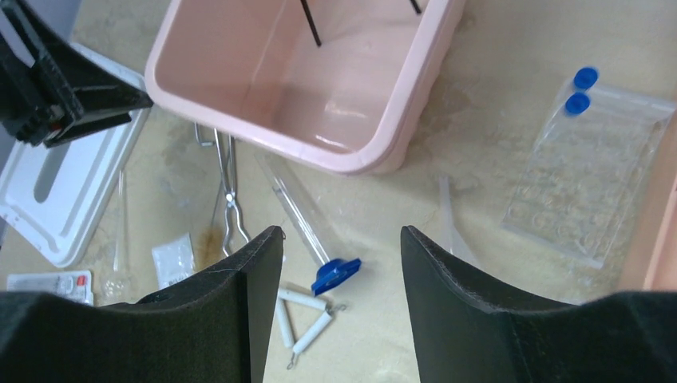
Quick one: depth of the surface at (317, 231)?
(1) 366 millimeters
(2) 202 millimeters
1
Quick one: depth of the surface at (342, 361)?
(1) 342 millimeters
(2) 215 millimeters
1
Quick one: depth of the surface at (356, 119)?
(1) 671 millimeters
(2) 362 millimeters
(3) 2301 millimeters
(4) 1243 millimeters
2
